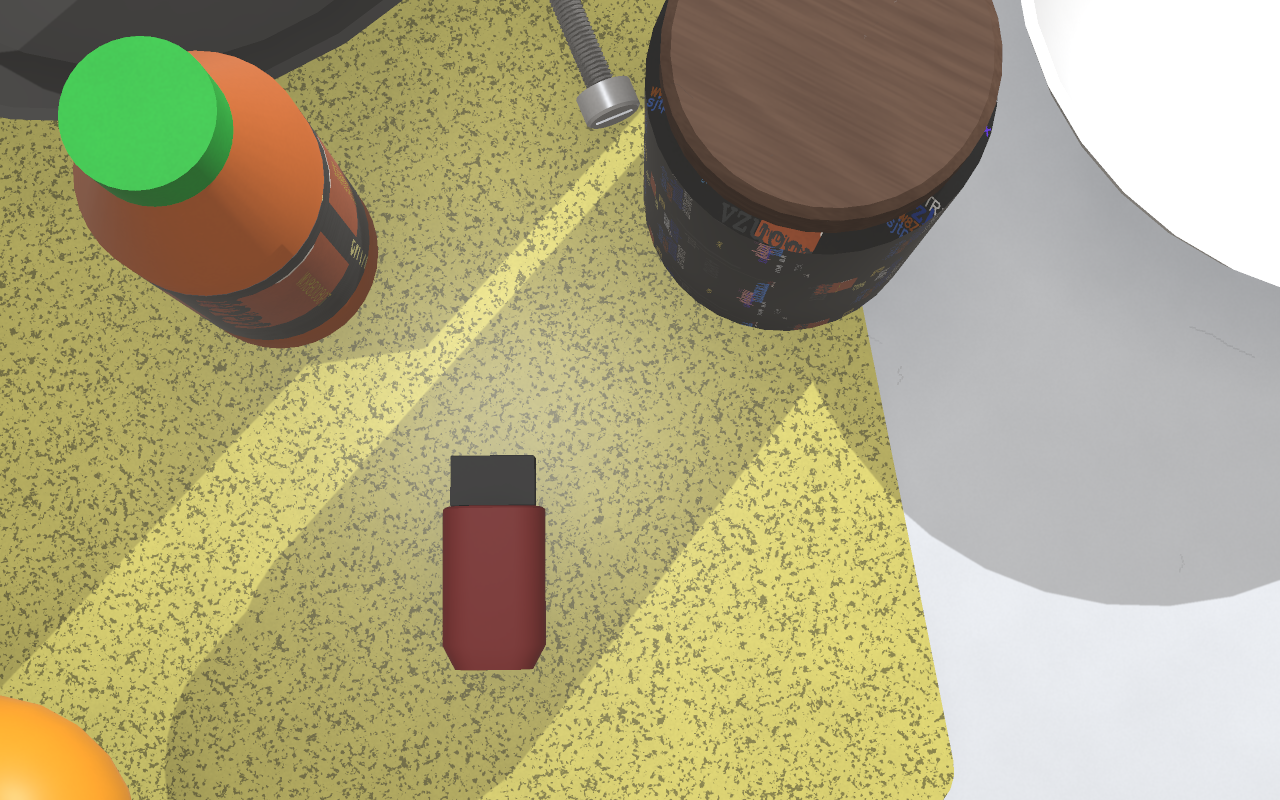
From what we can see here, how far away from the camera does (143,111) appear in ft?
1.042

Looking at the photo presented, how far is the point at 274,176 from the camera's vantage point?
346 millimetres

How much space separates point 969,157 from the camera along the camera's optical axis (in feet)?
1.120

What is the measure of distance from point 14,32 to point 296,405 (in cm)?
12.6

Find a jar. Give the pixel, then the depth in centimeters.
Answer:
[809,145], 32.4 centimeters

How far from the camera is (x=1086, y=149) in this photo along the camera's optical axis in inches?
15.51

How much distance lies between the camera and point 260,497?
439mm

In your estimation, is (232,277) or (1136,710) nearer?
(232,277)

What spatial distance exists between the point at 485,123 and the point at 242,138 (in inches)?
4.83

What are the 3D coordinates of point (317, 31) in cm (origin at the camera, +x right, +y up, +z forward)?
(-8.1, 9.3, 42.3)

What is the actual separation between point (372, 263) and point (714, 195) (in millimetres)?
130

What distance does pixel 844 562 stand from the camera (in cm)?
43.7

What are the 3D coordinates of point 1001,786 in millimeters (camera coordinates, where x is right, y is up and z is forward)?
(92, -99, 431)

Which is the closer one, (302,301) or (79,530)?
(302,301)

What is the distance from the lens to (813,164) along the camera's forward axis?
1.060ft

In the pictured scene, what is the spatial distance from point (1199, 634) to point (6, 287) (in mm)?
325

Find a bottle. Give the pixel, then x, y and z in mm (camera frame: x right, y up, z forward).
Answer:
(216,190), at (-84, 42, 334)

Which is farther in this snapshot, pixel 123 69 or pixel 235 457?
pixel 235 457

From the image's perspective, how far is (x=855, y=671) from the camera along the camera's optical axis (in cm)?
43.4
